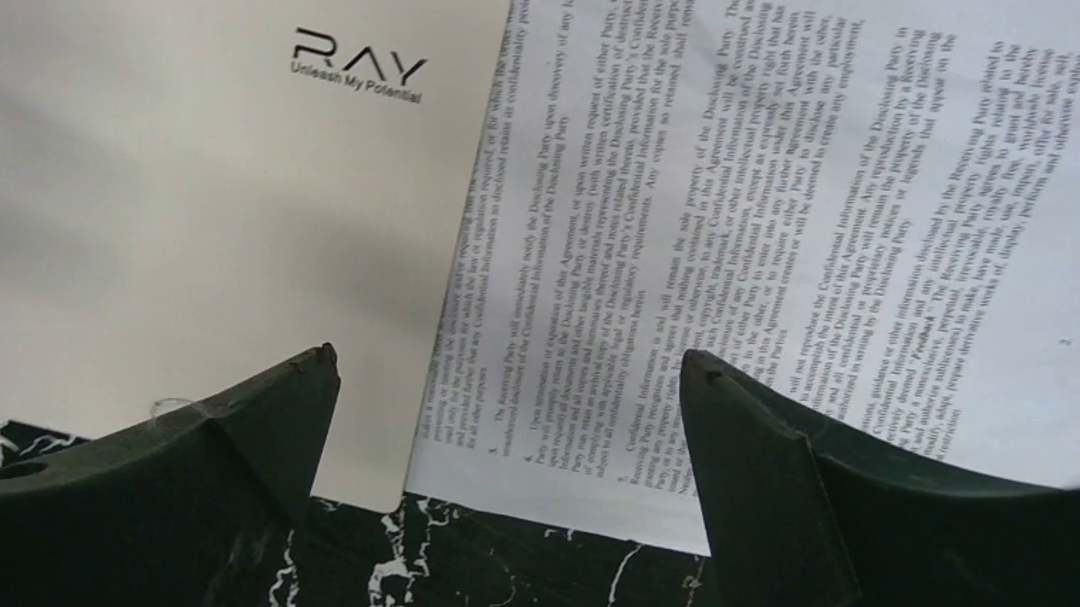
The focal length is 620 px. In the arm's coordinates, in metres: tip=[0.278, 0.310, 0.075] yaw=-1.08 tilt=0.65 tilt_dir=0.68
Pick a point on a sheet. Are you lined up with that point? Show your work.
Sheet: at (803, 184)
Spot straight below the gripper: (535, 302)
Gap right in the image: about 0.082 m
Gap up in the image: about 0.039 m
Image right, in the arm's axes = (cos(yaw), sin(yaw)) = (cos(-1.08), sin(-1.08)) = (0.471, -0.882)
Image up, in the arm's axes = (-sin(yaw), cos(yaw)) = (0.882, 0.471)
Move = gap right * image right + gap up * image up = 0.082 * (0.471, -0.882) + 0.039 * (0.882, 0.471) = (0.073, -0.054) m
Target = tip + move = (0.278, 0.310) + (0.073, -0.054) = (0.351, 0.256) m
Distance to move = sqrt(0.073^2 + (-0.054)^2) = 0.091 m
Lined up (within 0.02 m)? 0.091 >= 0.02, so no
